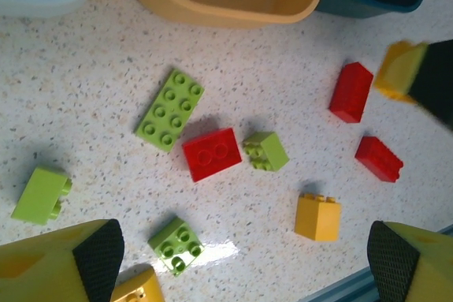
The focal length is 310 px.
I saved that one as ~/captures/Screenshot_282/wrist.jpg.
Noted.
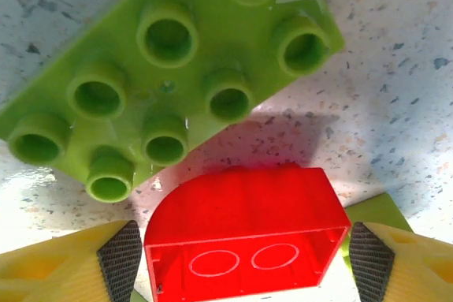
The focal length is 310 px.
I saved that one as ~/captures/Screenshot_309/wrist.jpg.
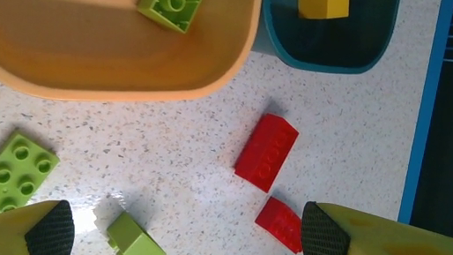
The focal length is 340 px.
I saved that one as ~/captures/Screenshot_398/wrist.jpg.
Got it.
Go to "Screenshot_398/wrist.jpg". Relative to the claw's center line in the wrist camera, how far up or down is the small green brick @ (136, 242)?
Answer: down 122 mm
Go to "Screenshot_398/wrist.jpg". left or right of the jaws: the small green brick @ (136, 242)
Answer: left
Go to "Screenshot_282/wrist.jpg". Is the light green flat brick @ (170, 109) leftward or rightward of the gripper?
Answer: left
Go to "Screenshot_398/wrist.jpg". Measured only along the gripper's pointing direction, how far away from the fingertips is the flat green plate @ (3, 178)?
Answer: ~85 mm
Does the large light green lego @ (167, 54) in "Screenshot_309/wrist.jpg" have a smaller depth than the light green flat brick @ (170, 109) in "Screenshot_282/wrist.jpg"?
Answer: yes
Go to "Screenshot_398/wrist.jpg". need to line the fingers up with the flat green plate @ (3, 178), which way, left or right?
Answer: left
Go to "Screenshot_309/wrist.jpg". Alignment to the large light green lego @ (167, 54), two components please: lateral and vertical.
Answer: left 13 mm / up 60 mm
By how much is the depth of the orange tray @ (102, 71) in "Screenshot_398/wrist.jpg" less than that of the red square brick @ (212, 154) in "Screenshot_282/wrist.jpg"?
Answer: 46 mm
